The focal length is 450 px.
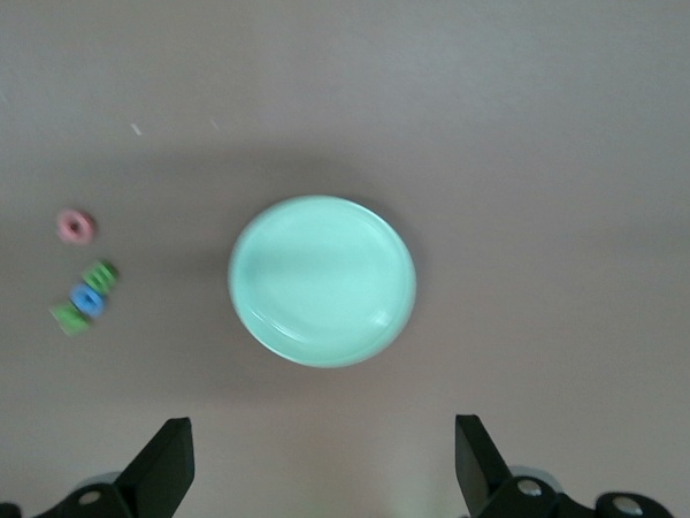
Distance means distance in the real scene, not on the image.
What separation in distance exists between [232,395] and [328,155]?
321mm

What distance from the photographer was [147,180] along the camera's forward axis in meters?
0.478

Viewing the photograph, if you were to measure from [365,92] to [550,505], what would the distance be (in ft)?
1.368

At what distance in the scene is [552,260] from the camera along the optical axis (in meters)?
0.502

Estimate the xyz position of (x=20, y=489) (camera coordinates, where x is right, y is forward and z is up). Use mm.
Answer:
(-447, 613, -317)

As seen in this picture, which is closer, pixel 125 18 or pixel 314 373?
pixel 125 18

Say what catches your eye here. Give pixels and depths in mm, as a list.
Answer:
- green plate (322, 280): 508 mm

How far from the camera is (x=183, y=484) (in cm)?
14.0

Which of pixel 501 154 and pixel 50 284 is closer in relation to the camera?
pixel 501 154

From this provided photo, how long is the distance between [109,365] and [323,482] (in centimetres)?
32.0

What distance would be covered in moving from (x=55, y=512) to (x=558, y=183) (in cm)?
49.7

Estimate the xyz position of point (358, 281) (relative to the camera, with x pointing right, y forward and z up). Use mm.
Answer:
(15, 509, -26)

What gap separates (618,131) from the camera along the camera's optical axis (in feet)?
1.498

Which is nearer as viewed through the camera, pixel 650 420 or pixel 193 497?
pixel 650 420

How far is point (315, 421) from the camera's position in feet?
1.882

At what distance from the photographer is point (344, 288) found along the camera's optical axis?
51.1 centimetres

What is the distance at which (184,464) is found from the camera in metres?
0.143

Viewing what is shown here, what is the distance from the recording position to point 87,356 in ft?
1.795
